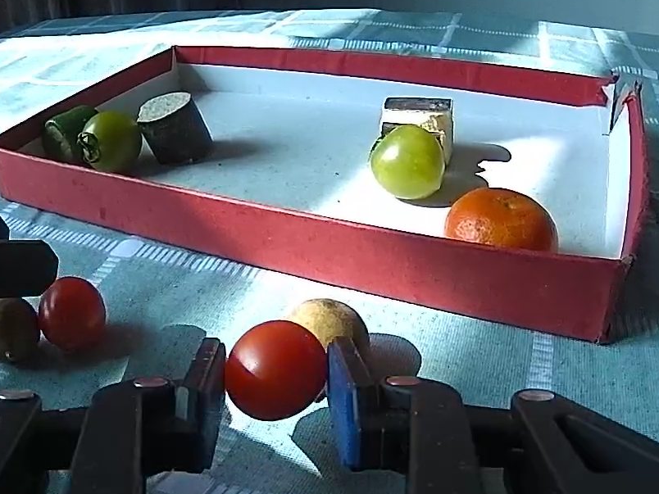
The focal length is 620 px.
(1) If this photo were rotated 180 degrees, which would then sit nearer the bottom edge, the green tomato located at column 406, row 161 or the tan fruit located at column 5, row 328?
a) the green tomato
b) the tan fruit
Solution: a) the green tomato
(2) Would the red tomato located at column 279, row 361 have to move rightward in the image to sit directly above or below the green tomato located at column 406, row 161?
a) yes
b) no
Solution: a) yes
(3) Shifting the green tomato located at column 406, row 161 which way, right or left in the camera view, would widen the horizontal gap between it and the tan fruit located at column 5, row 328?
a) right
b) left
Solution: a) right
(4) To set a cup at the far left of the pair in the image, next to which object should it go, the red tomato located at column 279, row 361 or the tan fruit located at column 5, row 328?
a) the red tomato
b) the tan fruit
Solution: b) the tan fruit
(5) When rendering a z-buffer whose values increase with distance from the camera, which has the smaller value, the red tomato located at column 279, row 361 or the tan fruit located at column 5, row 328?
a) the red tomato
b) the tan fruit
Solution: a) the red tomato
